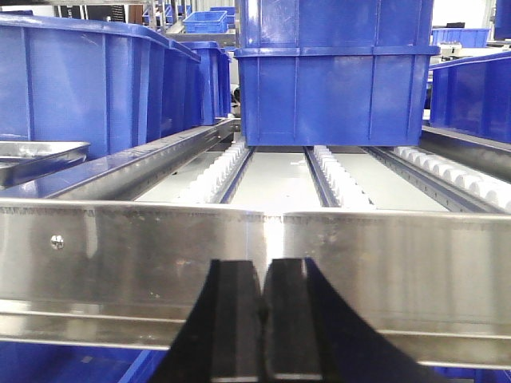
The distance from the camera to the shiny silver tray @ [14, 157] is 413 mm.
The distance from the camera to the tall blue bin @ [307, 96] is 705 mm.
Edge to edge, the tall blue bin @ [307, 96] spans 167 mm.
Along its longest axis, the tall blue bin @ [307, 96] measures 320 mm.
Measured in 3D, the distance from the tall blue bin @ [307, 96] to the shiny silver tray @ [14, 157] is 466 mm.
